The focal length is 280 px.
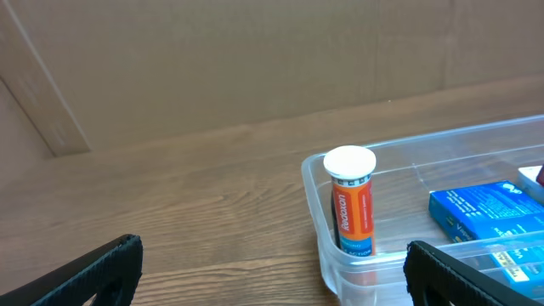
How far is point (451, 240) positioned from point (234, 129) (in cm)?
44.7

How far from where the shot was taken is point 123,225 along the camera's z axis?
15.17 inches

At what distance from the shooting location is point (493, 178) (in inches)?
11.52

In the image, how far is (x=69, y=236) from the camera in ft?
1.261

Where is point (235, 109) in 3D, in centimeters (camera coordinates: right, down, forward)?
(-8.4, -9.8, 60.8)

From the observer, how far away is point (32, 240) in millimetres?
390

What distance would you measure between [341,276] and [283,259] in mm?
125

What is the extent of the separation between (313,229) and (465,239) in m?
0.148

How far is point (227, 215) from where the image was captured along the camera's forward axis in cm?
36.8

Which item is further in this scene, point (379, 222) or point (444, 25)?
point (444, 25)

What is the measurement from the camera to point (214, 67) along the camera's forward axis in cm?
56.4

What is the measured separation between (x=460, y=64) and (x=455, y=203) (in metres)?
0.444

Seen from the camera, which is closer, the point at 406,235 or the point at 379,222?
the point at 406,235

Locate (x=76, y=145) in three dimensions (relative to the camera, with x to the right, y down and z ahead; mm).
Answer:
(-460, -19, 637)

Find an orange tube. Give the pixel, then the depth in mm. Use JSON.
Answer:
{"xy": [352, 204], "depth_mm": 186}

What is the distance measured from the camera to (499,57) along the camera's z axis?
1.888ft

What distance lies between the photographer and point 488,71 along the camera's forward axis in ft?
1.930

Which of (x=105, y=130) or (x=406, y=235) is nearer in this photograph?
(x=406, y=235)
